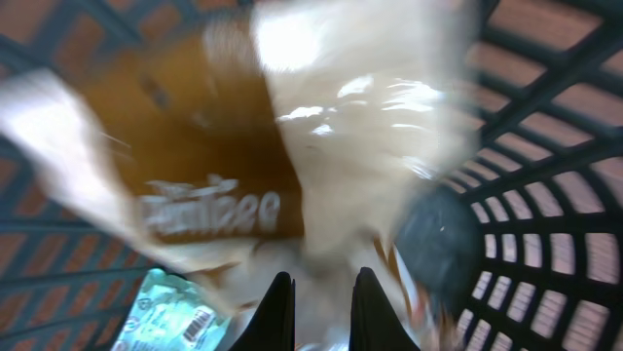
farther from camera: the spot at pixel (102,311) or the spot at pixel (524,44)?
=> the spot at pixel (102,311)
Okay, the spot at pixel (71,201) versus the spot at pixel (210,333): which one's closer to the camera?
=> the spot at pixel (71,201)
Let me check the distance from the spot at pixel (71,201) to the spot at pixel (147,18). In mm, please. Roughly is fine.
=> 105mm
Estimate the distance from the camera to the spot at pixel (575,289). In mm, please. Roughly is fine.
=> 148mm
